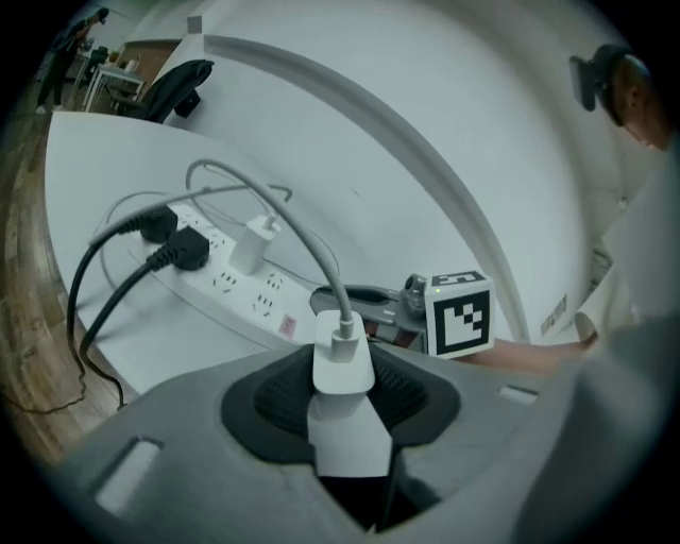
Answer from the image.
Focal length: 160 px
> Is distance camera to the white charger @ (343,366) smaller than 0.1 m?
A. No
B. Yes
B. Yes
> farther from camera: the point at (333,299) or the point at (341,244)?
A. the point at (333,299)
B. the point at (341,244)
B. the point at (341,244)
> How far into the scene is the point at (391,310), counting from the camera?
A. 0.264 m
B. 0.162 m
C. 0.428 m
B. 0.162 m
